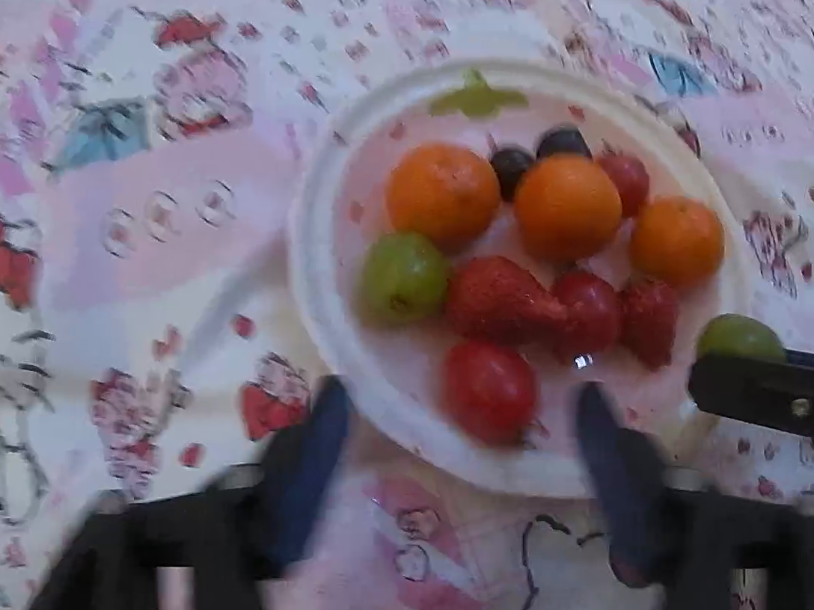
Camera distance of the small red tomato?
Roughly 144 mm
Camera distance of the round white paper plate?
Roughly 146 mm
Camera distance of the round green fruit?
Roughly 128 mm
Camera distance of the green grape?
Roughly 153 mm
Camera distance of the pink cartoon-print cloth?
Roughly 147 mm
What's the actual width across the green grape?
Roughly 30 mm
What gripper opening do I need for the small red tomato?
Roughly 33 mm
